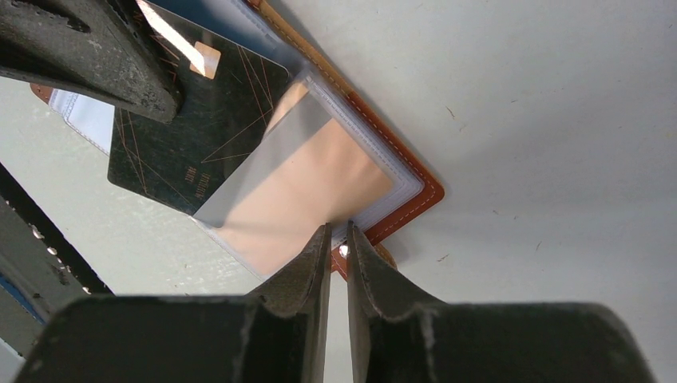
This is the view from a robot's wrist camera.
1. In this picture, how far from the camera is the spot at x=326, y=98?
approx. 13 centimeters
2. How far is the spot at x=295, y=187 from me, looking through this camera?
approx. 14 centimeters
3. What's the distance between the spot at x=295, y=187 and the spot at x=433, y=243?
approx. 7 centimeters
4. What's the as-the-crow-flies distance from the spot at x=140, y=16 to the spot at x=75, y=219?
approx. 14 centimeters
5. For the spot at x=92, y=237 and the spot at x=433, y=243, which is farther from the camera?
the spot at x=92, y=237
